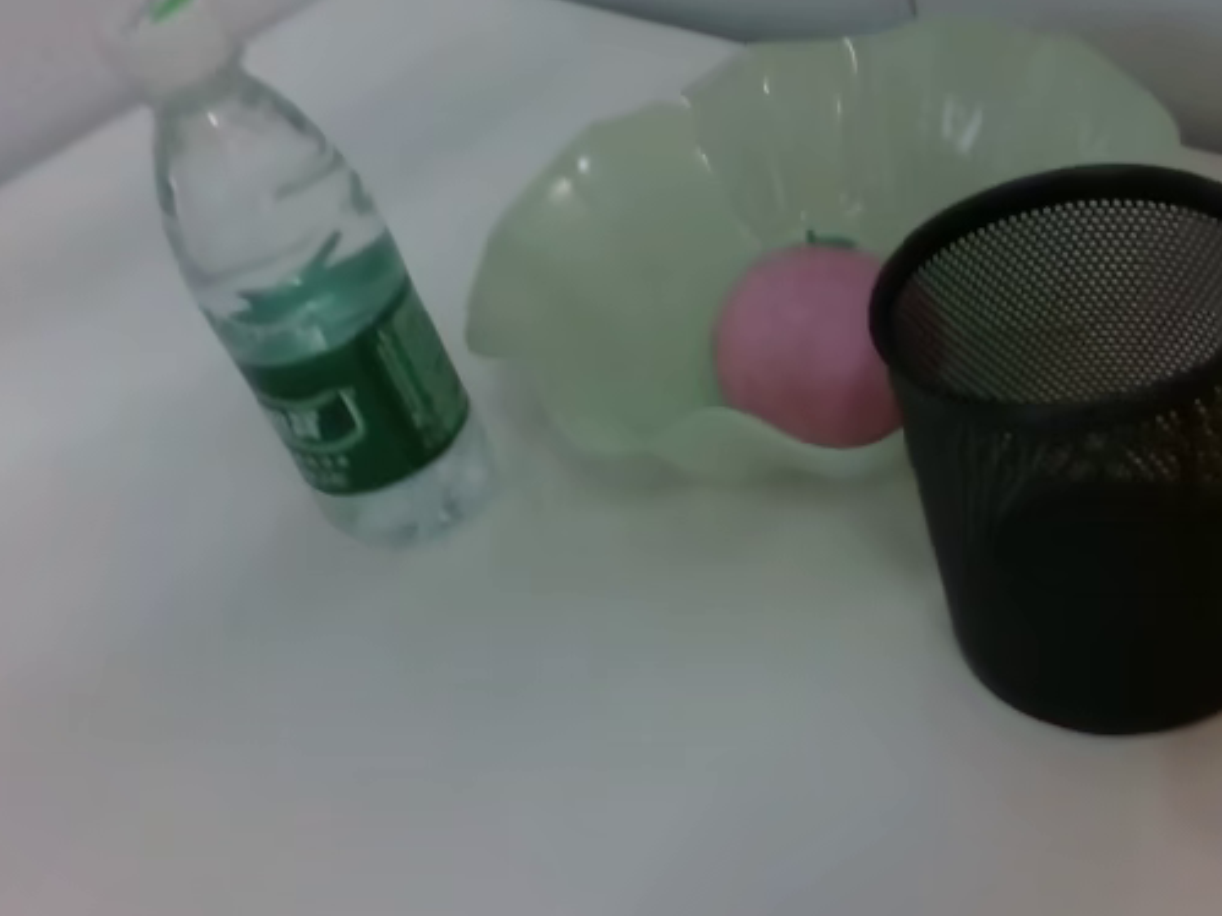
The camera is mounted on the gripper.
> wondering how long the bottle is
179 mm end to end.
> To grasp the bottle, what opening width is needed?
Looks like 57 mm.
